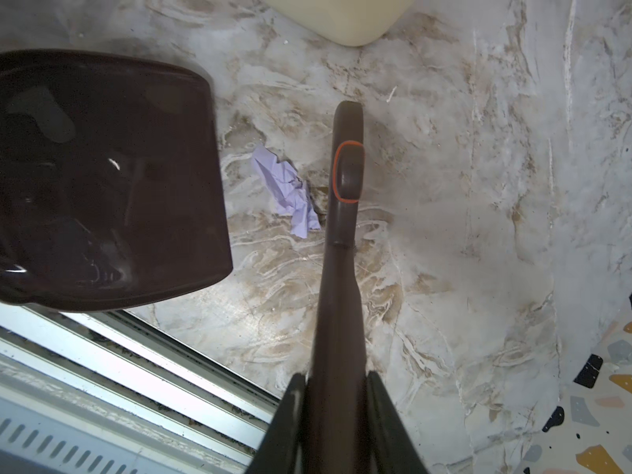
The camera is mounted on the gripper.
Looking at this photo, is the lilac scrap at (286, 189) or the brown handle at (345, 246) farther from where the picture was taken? The lilac scrap
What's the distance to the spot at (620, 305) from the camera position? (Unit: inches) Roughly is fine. ~15 inches
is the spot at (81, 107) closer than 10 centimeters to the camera No
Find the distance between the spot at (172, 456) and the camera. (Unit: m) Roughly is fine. ~0.27 meters
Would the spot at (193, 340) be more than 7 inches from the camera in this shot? Yes
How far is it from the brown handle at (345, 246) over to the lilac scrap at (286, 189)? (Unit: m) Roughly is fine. ~0.12 meters
